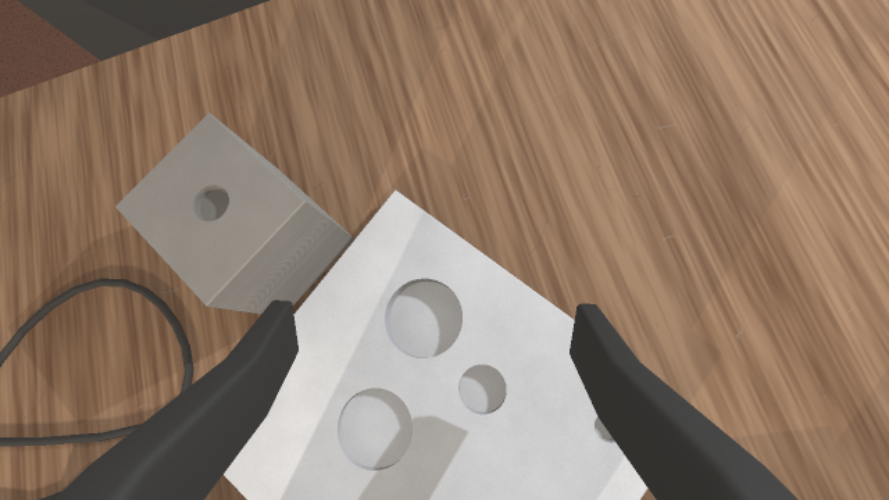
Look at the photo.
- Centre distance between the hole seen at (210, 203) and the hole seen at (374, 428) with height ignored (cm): 11
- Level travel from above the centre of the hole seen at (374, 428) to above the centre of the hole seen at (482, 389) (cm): 5
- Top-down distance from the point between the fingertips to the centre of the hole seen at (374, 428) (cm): 5
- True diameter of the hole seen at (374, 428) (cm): 3
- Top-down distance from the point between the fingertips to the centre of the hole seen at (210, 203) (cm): 10
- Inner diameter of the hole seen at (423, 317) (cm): 4
